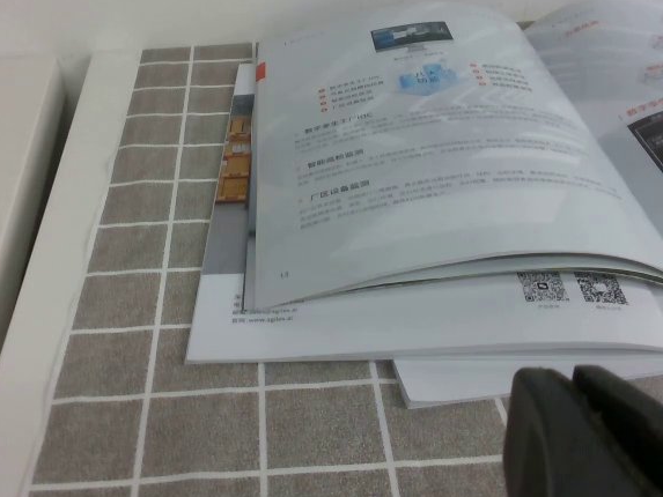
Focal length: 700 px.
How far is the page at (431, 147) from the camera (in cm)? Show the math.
Real size ≈ 19.6 cm
Opposite edges: (256, 163), (589, 134)
Size in pixels = √((589 − 256)² + (163 − 134)²) = 334 px
Depth = focal length × real size / size in pixels = 700 × 19.6 / 334 = 41.1 cm
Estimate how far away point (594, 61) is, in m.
0.475
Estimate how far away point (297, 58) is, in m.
0.511
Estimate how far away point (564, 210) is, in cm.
33.8
